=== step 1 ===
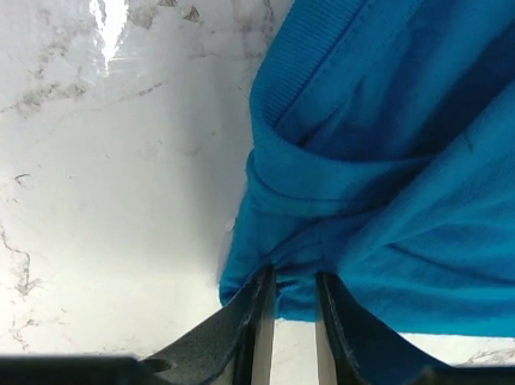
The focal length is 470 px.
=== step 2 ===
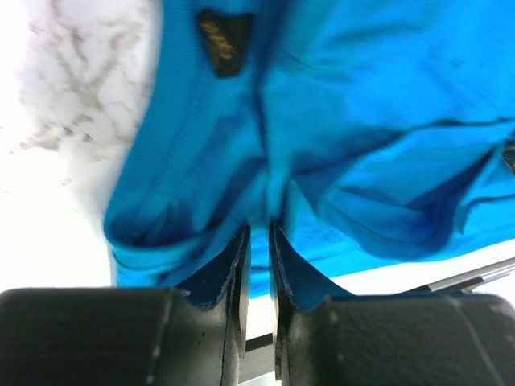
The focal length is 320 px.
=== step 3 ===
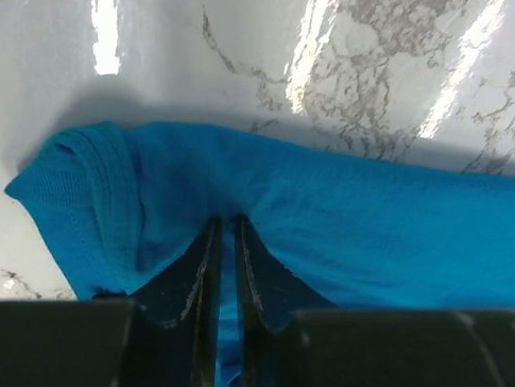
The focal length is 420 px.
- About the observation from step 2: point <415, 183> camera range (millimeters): 171
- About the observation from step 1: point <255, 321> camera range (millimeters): 112
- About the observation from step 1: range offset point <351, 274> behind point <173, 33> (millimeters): 46
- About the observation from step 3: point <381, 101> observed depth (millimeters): 124
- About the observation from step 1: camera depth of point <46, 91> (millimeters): 109
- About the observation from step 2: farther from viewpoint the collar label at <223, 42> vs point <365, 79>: point <365, 79>
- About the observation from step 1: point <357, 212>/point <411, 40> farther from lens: point <357, 212>
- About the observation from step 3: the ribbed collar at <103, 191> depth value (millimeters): 122
